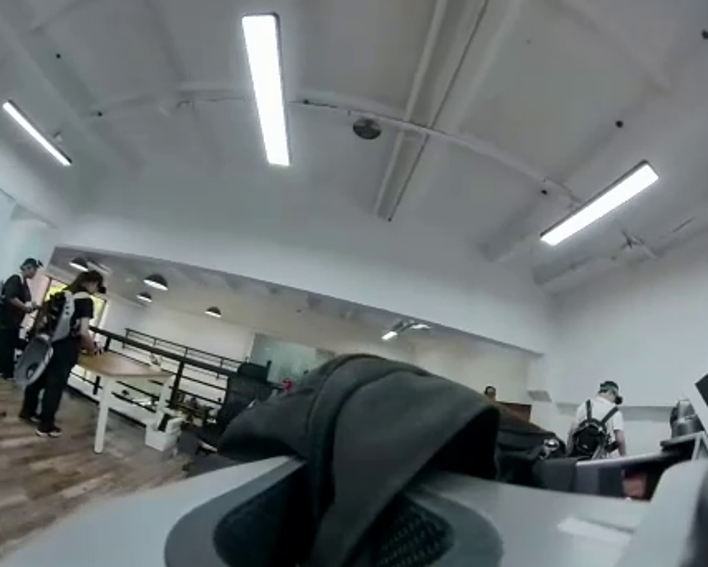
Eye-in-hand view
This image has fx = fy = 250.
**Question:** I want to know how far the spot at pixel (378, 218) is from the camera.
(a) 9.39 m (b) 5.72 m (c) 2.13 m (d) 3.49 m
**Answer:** d

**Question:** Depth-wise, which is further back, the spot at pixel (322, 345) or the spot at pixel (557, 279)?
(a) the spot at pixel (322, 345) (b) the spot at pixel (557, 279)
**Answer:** a

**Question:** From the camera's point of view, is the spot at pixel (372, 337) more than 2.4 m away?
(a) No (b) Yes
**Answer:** b

